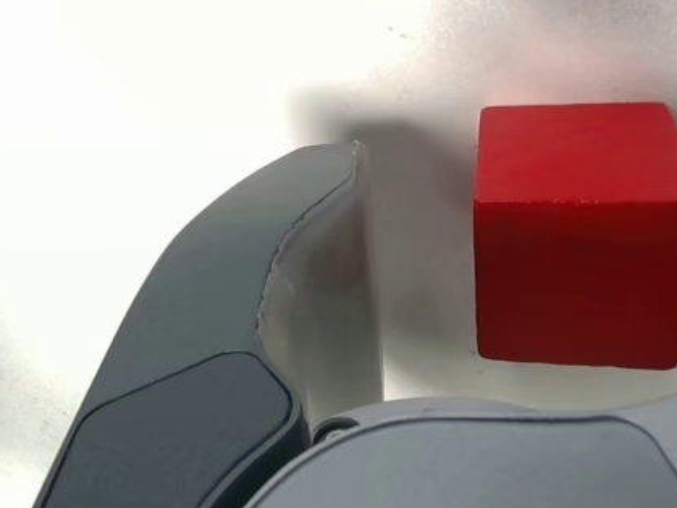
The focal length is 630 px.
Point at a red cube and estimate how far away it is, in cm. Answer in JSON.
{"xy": [588, 233], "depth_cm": 11.1}
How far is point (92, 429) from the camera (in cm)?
6.9
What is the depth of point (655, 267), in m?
0.112
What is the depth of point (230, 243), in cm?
9.3
